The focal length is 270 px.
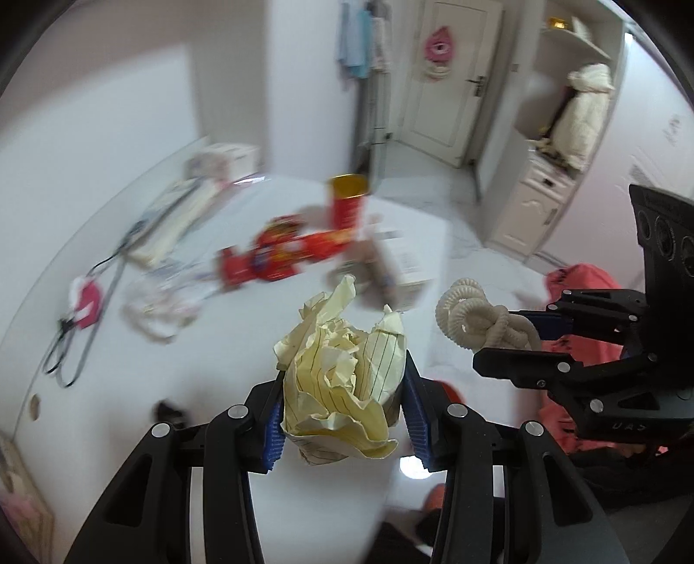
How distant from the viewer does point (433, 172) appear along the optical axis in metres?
2.316

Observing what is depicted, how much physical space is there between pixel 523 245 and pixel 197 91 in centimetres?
188.8

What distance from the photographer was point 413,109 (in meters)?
2.415

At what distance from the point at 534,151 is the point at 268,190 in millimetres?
1441

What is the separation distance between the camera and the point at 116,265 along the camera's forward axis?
0.364 metres

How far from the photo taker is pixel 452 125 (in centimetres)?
225.0

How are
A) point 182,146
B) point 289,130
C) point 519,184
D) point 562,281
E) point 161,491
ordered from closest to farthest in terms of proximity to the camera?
point 161,491
point 182,146
point 289,130
point 562,281
point 519,184

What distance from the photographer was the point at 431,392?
0.086 meters

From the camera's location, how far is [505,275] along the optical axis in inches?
59.28

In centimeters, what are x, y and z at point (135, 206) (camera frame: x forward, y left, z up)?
(39.6, 42.2, 15.9)

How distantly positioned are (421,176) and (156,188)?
2217 mm

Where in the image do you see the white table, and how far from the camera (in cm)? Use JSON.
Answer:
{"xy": [242, 348], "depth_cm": 30.3}

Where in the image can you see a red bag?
(577, 348)

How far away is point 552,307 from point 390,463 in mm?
220

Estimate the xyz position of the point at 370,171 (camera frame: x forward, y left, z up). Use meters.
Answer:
(1.727, -0.160, 0.764)

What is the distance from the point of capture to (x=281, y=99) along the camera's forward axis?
0.762 meters

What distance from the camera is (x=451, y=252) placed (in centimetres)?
157.6

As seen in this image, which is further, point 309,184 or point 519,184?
point 519,184

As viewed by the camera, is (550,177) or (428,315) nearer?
(428,315)
